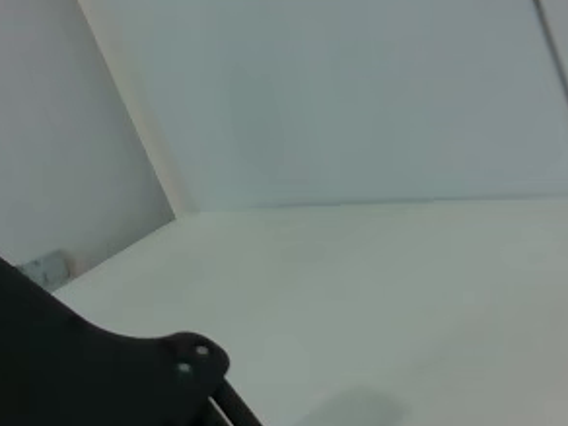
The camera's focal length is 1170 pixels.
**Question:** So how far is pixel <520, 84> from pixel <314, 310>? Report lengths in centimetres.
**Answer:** My estimate is 15.4 centimetres.

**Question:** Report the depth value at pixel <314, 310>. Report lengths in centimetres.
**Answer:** About 60.1 centimetres from the camera.

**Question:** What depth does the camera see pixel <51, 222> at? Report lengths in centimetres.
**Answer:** Its depth is about 81.5 centimetres.

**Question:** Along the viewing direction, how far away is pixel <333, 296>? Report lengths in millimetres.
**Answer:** Close to 609 millimetres.

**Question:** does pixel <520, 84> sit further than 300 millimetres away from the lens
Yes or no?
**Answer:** Yes.

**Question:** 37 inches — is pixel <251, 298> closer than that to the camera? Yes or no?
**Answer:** Yes.

